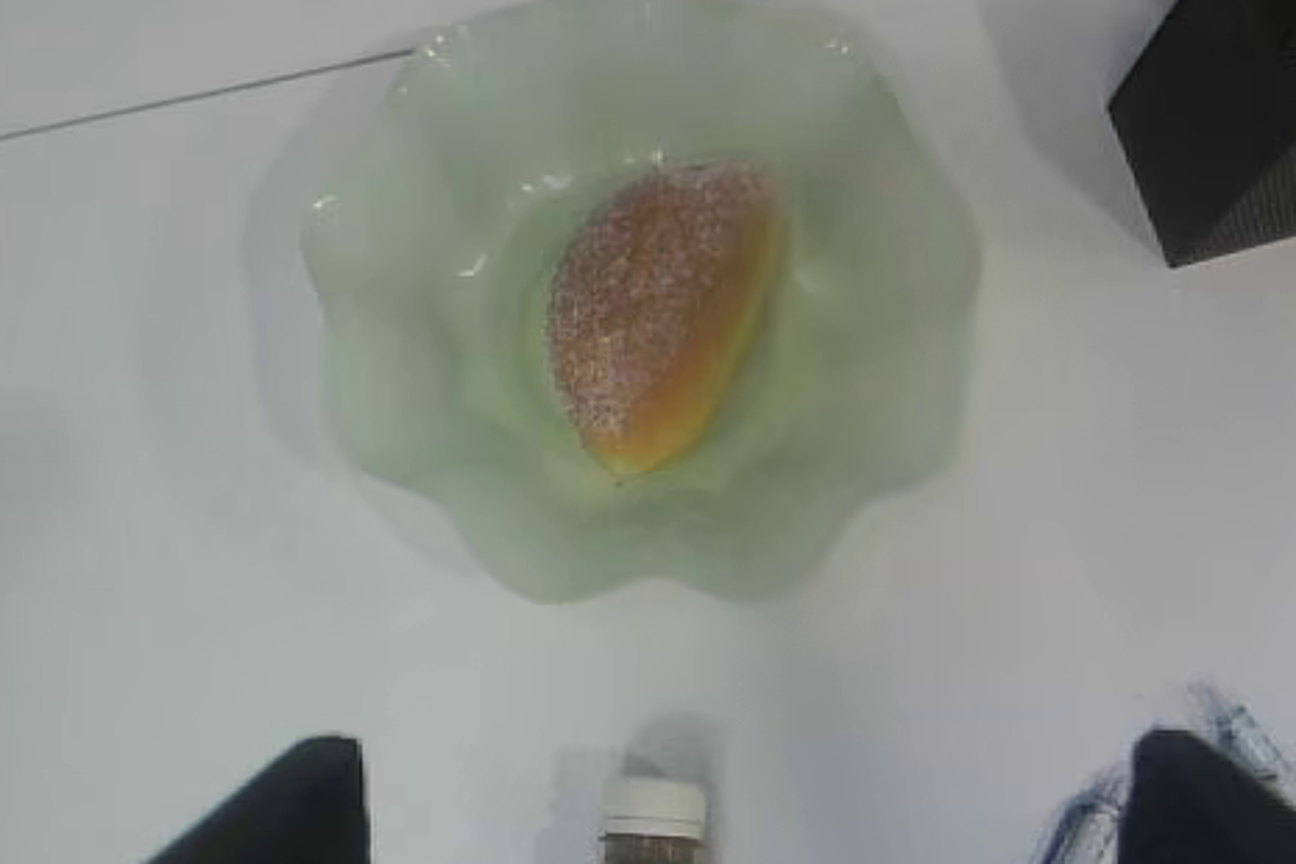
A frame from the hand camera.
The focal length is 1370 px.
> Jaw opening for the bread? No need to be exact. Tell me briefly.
Just about 7 centimetres.
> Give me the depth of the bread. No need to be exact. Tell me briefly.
43 centimetres from the camera.
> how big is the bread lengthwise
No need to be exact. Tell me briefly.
Around 10 centimetres, longest side.
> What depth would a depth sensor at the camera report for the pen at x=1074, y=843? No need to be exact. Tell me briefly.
The camera is 45 centimetres from the pen at x=1074, y=843.
